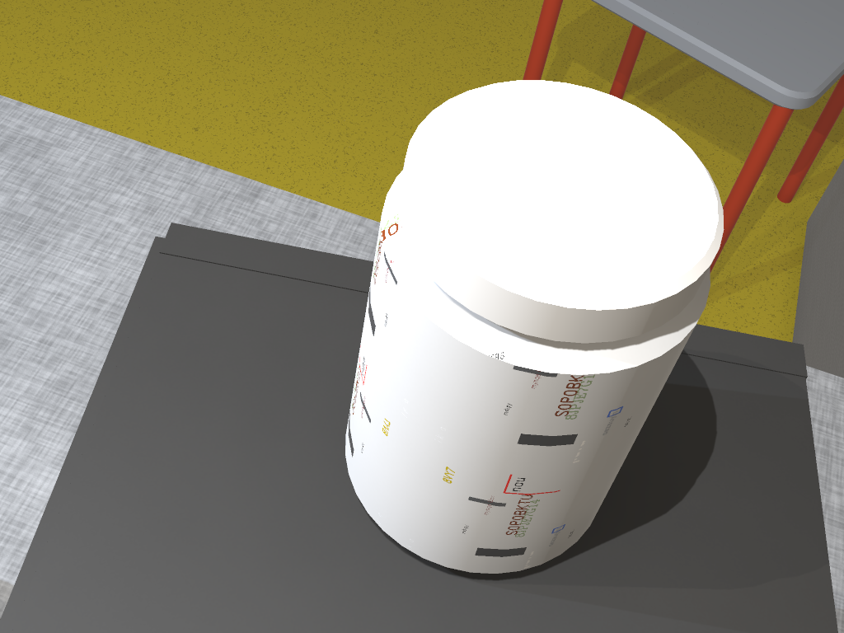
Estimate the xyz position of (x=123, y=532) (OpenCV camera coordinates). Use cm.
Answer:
(-8.3, 6.0, 30.7)

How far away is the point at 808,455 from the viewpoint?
359 mm

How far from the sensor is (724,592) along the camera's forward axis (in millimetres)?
322

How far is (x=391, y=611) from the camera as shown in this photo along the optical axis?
30.3 centimetres

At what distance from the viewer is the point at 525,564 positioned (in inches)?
12.12

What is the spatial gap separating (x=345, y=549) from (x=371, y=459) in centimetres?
3.2

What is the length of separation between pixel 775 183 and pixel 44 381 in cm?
168.3

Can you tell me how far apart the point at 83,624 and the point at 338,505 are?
0.252ft

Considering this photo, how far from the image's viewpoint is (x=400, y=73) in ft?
6.917

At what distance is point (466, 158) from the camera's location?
247 mm

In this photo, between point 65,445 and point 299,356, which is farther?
point 65,445

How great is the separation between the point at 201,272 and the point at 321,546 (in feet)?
0.359

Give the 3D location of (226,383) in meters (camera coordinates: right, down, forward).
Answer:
(-0.061, 0.021, 0.344)

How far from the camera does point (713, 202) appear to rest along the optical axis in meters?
0.249

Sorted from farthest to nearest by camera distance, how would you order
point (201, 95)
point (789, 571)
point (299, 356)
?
point (201, 95)
point (299, 356)
point (789, 571)

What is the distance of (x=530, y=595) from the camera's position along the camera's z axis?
312mm

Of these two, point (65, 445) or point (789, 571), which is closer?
point (789, 571)

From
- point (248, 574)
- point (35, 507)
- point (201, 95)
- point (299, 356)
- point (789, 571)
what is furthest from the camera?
point (201, 95)

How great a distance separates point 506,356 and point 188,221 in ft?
1.826

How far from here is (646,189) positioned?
249mm

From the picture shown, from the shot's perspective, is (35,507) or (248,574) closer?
(248,574)

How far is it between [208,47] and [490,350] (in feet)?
6.415

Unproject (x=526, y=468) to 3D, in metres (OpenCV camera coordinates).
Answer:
(0.025, 0.037, 0.266)
